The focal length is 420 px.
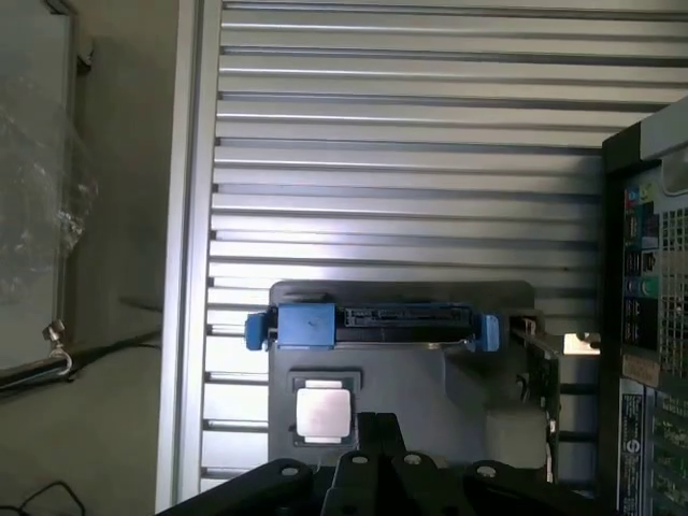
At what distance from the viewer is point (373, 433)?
132 mm

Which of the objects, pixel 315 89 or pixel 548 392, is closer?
pixel 548 392

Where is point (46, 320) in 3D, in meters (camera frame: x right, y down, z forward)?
(-0.765, 0.150, 1.080)

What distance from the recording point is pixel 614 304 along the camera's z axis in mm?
332

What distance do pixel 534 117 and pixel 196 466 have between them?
0.404 meters

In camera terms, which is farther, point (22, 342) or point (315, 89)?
point (22, 342)

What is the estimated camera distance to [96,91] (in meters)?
1.268

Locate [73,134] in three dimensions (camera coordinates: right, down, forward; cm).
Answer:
(-71.6, -34.0, 111.2)

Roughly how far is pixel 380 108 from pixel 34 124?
3.731 feet

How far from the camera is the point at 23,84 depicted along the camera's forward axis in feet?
3.694

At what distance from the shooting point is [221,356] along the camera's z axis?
1.153 ft

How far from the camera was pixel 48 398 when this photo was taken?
1.218 metres

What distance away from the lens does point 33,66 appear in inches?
44.65

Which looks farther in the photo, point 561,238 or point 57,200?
point 57,200

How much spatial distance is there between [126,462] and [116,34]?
127.4 centimetres

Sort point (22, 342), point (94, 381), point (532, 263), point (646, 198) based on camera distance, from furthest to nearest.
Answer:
point (94, 381) > point (22, 342) > point (532, 263) > point (646, 198)

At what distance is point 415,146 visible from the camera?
0.354 meters

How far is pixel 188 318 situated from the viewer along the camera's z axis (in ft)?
1.167

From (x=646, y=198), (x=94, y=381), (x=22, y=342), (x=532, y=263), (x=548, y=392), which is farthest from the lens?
(x=94, y=381)

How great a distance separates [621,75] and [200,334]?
0.415 metres

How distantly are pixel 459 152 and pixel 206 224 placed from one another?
0.220 metres

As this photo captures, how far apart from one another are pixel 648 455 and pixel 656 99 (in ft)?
0.944

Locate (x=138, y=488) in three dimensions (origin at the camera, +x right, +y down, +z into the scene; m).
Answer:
(-0.584, 0.643, 1.192)
